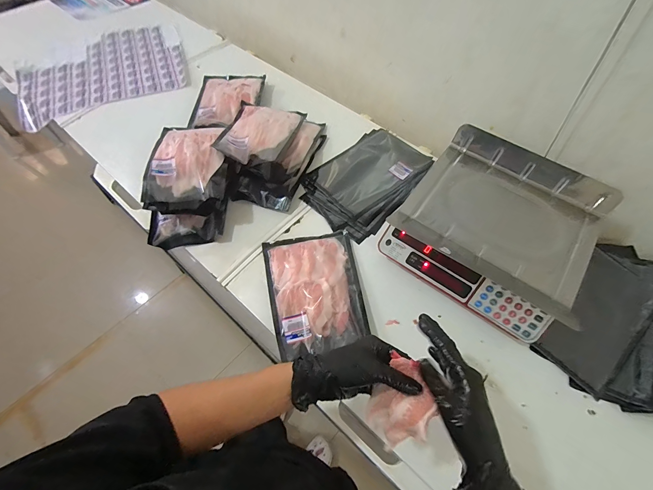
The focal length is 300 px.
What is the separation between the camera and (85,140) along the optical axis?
0.868 m

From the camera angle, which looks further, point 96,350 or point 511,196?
point 96,350

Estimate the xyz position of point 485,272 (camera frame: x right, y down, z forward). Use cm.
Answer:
(30.7, 5.4, 58.9)

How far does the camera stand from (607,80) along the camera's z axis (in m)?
0.570

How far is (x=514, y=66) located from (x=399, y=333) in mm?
636

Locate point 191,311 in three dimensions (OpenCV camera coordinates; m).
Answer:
(-0.756, 0.372, 1.687)

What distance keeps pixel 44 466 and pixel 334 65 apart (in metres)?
1.122

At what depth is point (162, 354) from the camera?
1609mm

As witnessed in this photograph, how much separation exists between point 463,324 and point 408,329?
0.389ft

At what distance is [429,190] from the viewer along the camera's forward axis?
649 mm

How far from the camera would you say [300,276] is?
2.088ft

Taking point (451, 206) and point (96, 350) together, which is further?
point (96, 350)

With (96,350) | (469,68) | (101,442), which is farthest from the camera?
(96,350)

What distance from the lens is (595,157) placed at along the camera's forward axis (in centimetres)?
66.3

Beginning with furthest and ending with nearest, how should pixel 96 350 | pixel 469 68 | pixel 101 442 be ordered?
pixel 96 350
pixel 469 68
pixel 101 442

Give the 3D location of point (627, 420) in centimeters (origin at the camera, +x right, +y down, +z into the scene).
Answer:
(52.5, 30.5, 53.1)

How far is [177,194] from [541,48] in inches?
32.53

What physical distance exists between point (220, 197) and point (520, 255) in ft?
2.032

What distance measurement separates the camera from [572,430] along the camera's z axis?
52.6 centimetres

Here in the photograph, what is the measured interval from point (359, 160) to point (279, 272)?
40.6 centimetres

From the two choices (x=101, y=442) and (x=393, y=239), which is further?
(x=393, y=239)

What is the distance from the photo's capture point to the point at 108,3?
4.076ft

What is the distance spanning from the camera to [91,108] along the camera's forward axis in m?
0.945
